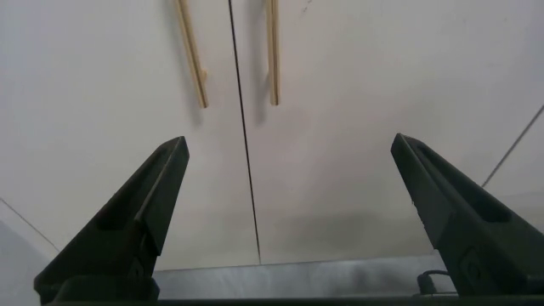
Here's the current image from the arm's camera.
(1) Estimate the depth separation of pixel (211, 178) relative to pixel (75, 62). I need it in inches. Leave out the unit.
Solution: 5.4
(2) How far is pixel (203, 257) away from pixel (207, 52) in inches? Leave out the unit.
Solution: 18.0
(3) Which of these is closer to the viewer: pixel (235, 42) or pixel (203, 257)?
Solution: pixel (235, 42)
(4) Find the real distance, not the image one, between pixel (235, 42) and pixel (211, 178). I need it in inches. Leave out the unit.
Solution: 8.2
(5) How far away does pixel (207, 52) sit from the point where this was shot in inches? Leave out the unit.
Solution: 11.0
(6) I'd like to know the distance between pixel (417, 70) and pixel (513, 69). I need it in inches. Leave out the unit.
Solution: 4.6
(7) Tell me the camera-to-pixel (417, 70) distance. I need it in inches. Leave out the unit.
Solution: 12.0
